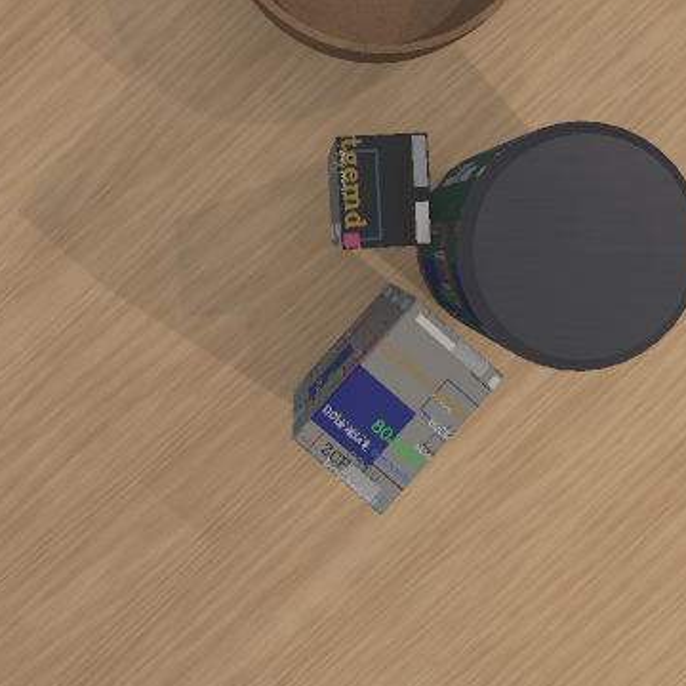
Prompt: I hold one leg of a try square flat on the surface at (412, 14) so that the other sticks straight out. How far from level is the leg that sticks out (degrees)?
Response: 90

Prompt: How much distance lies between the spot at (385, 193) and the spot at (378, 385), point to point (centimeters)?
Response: 5.9

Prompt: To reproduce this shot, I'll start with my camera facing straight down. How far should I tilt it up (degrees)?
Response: 7

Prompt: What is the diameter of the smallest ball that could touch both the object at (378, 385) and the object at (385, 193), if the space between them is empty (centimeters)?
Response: 1.6

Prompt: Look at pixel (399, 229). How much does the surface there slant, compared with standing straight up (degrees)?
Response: 90

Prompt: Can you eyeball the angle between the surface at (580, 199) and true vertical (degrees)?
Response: 90

